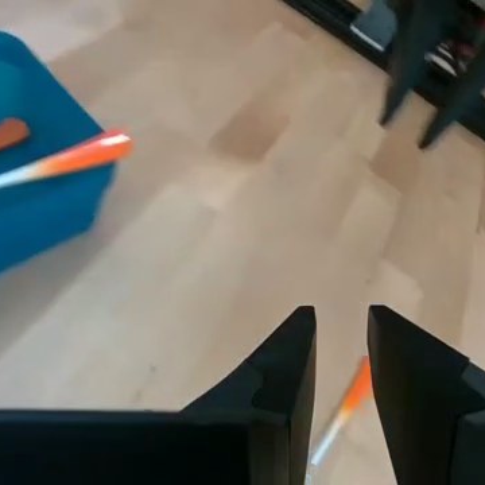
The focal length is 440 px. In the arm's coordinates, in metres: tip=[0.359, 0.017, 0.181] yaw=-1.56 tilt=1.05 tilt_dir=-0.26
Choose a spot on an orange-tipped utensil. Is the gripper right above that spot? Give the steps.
Orange-tipped utensil: at (8, 132)
Going straight down, the gripper lands at: (176, 460)
Offset right in the image ≈ -0.153 m
Offset up in the image ≈ 0.193 m
Image right, in the arm's axes = (cos(yaw), sin(yaw)) = (cos(-1.56), sin(-1.56)) = (0.011, -1.000)
Image up, in the arm's axes = (-sin(yaw), cos(yaw)) = (1.000, 0.011)
Move = offset right × image right + offset up × image up = -0.153 × (0.011, -1.000) + 0.193 × (1.000, 0.011) = (0.191, 0.155) m
Target = tip + move = (0.359, 0.017) + (0.191, 0.155) = (0.550, 0.172) m
Distance to move = √(0.191² + 0.155²) = 0.246 m
Lined up (within 0.02 m)? 0.246 ≥ 0.02, so no
